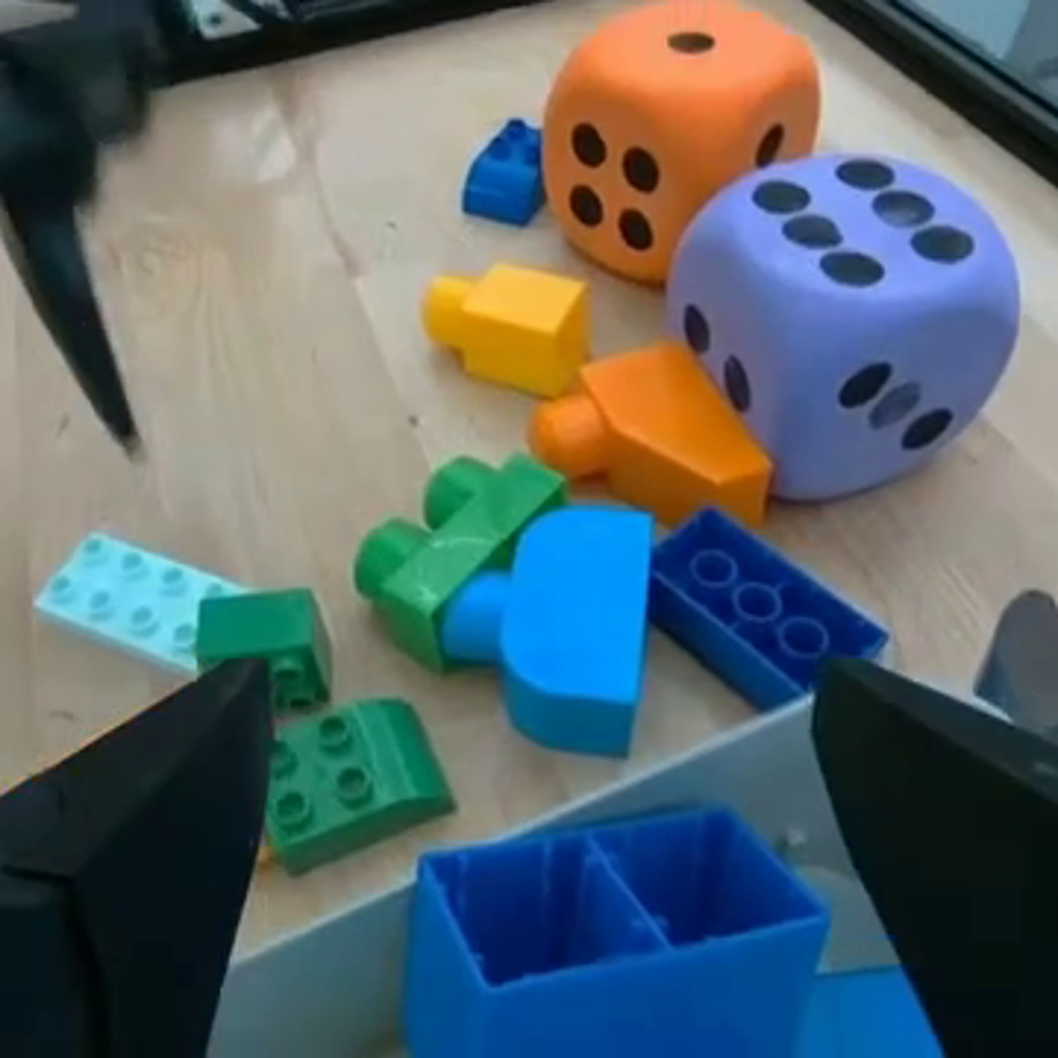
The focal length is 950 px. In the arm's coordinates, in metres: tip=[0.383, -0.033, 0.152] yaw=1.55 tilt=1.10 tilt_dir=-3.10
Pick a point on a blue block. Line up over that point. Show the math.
Blue block: at (612, 900)
Spot straight below the gripper: (567, 927)
Error right in the image ≈ 0.008 m
Error up in the image ≈ 0.001 m
Image right, in the arm's axes = (cos(yaw), sin(yaw)) = (cos(1.55), sin(1.55)) = (0.021, 1.000)
Image up, in the arm's axes = (-sin(yaw), cos(yaw)) = (-1.000, 0.021)
Move = error right · image right + error up · image up = 0.008 · (0.021, 1.000) + 0.001 · (-1.000, 0.021) = (-0.001, 0.008) m
Target = tip + move = (0.383, -0.033) + (-0.001, 0.008) = (0.382, -0.025) m
Distance to move = √((-0.001)² + 0.008²) = 0.008 m
Already lined up (within 0.02 m)? 0.008 < 0.02, so yes
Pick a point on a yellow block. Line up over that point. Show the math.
Yellow block: at (515, 312)
Spot straight below the gripper: (567, 927)
Error right in the image ≈ -0.004 m
Error up in the image ≈ 0.223 m
Image right, in the arm's axes = (cos(yaw), sin(yaw)) = (cos(1.55), sin(1.55)) = (0.021, 1.000)
Image up, in the arm's axes = (-sin(yaw), cos(yaw)) = (-1.000, 0.021)
Move = error right · image right + error up · image up = -0.004 · (0.021, 1.000) + 0.223 · (-1.000, 0.021) = (-0.223, 0.001) m
Target = tip + move = (0.383, -0.033) + (-0.223, 0.001) = (0.160, -0.032) m
Distance to move = √((-0.223)² + 0.001²) = 0.223 m
Already lined up (within 0.02 m)? 0.223 ≥ 0.02, so no
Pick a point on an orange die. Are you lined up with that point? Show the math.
Orange die: at (683, 130)
Spot straight below the gripper: (567, 927)
Error right in the image ≈ 0.059 m
Error up in the image ≈ 0.263 m
Image right, in the arm's axes = (cos(yaw), sin(yaw)) = (cos(1.55), sin(1.55)) = (0.021, 1.000)
Image up, in the arm's axes = (-sin(yaw), cos(yaw)) = (-1.000, 0.021)
Move = error right · image right + error up · image up = 0.059 · (0.021, 1.000) + 0.263 · (-1.000, 0.021) = (-0.262, 0.065) m
Target = tip + move = (0.383, -0.033) + (-0.262, 0.065) = (0.121, 0.032) m
Distance to move = √((-0.262)² + 0.065²) = 0.270 m
Lined up (within 0.02 m)? 0.270 ≥ 0.02, so no
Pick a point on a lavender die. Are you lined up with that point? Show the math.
Lavender die: at (844, 310)
Spot straight below the gripper: (567, 927)
Error right in the image ≈ 0.086 m
Error up in the image ≈ 0.156 m
Image right, in the arm's axes = (cos(yaw), sin(yaw)) = (cos(1.55), sin(1.55)) = (0.021, 1.000)
Image up, in the arm's axes = (-sin(yaw), cos(yaw)) = (-1.000, 0.021)
Move = error right · image right + error up · image up = 0.086 · (0.021, 1.000) + 0.156 · (-1.000, 0.021) = (-0.154, 0.089) m
Target = tip + move = (0.383, -0.033) + (-0.154, 0.089) = (0.229, 0.056) m
Distance to move = √((-0.154)² + 0.089²) = 0.178 m
Lined up (within 0.02 m)? 0.178 ≥ 0.02, so no
